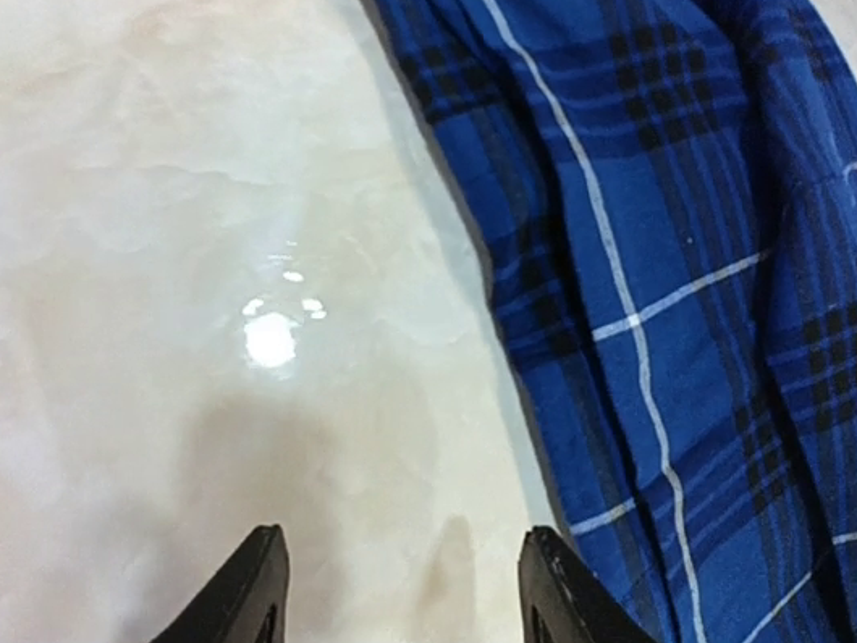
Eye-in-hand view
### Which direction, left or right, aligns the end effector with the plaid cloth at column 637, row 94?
Right for the plaid cloth at column 637, row 94.

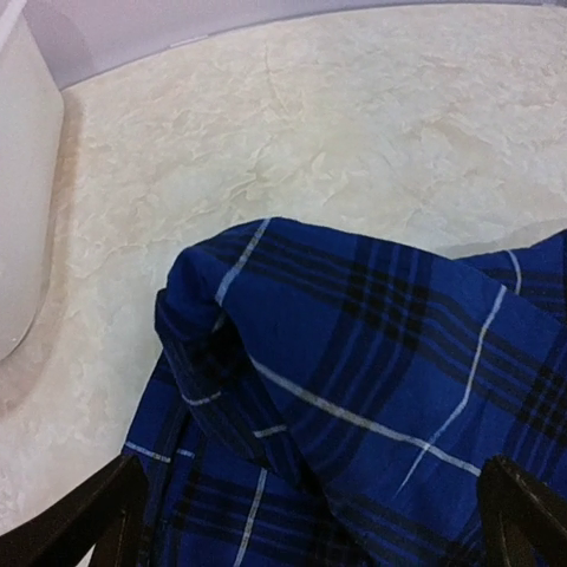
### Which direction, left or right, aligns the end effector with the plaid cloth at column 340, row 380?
Right for the plaid cloth at column 340, row 380.

